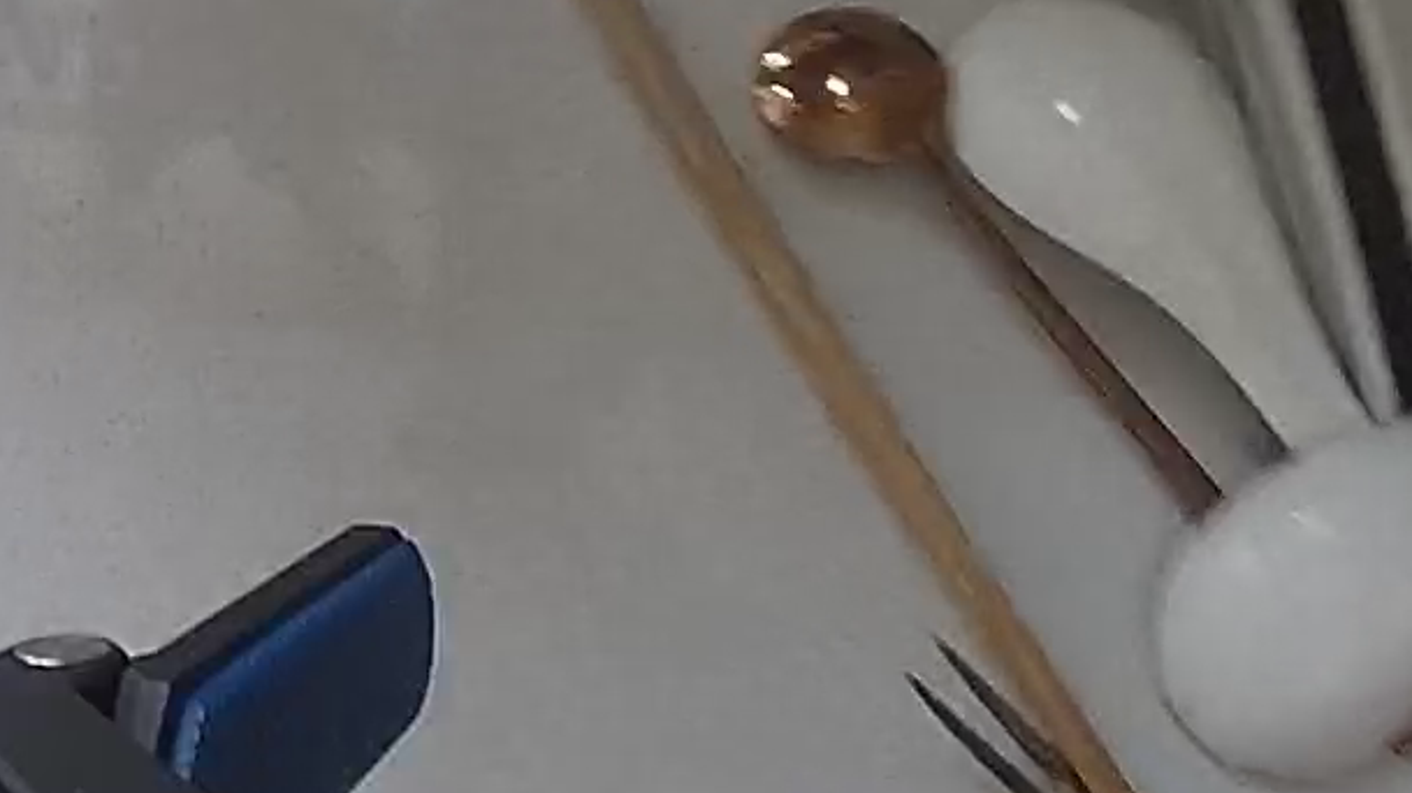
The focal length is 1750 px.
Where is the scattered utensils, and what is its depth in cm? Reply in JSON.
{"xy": [1134, 175], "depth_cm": 29.3}
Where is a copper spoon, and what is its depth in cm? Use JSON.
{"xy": [861, 84], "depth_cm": 29.7}
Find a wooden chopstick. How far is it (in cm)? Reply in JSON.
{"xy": [835, 351], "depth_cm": 27.9}
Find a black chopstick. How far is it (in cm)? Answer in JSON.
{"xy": [1322, 59], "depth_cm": 32.1}
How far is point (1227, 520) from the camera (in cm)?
27.6
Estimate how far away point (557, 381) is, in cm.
26.9
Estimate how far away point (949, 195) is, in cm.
29.6
